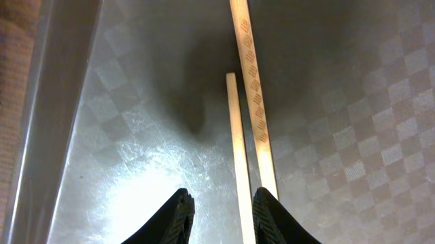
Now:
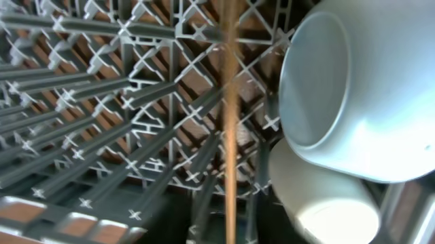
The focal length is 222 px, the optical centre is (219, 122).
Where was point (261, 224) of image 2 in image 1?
on the gripper
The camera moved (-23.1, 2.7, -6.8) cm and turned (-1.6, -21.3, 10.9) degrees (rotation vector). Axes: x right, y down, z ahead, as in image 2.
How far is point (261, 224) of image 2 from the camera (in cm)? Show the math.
Same point in image 1: it moves with the camera, so can't triangulate
Estimated depth: about 7.7 cm
